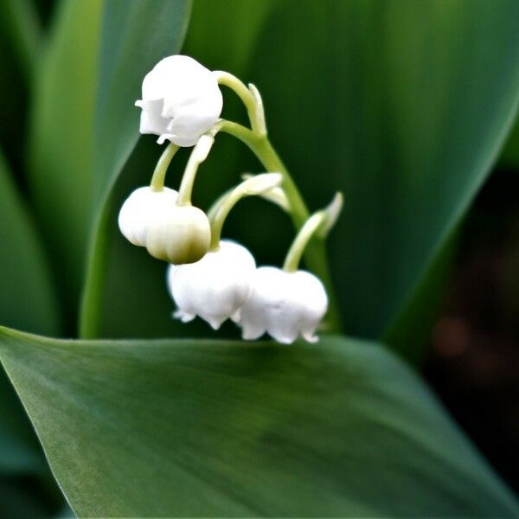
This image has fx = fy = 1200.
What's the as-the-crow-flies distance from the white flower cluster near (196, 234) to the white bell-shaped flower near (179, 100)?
About 1.1 centimetres
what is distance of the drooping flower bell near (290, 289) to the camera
About 11.0 centimetres
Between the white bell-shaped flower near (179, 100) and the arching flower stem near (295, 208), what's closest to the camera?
The white bell-shaped flower
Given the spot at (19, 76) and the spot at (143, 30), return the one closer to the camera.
The spot at (143, 30)
